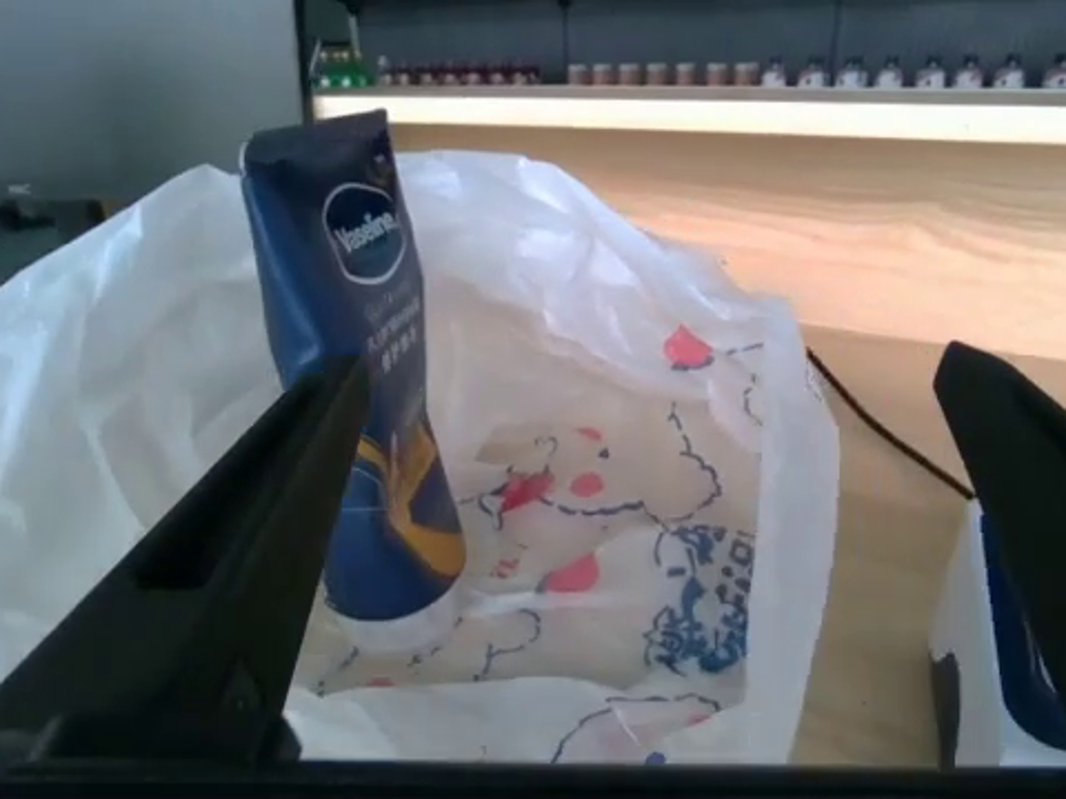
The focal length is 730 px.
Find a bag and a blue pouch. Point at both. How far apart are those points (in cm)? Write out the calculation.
Bag: pixel (636, 429), depth: about 37.5 cm
Blue pouch: pixel (334, 243), depth: about 21.4 cm
Gap in the image plane: about 11.4 cm
Depth gap = 37.5 - 21.4 = 16.1 cm
Total distance = sqrt(gap in the image plane^2 + depth gap^2) = sqrt(11.4^2 + 16.1^2) = 19.7 cm
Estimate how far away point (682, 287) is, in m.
0.314
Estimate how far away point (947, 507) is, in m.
0.358
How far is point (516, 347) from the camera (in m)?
0.367
